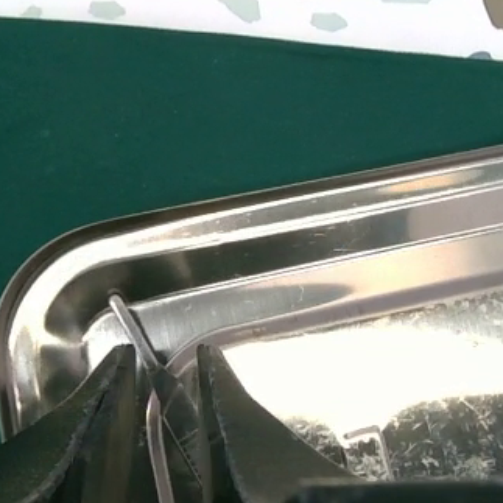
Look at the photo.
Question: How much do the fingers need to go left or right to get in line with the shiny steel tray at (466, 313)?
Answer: For the shiny steel tray at (466, 313): 0.085 m to the right.

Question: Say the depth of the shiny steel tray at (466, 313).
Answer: Maybe 0.176 m.

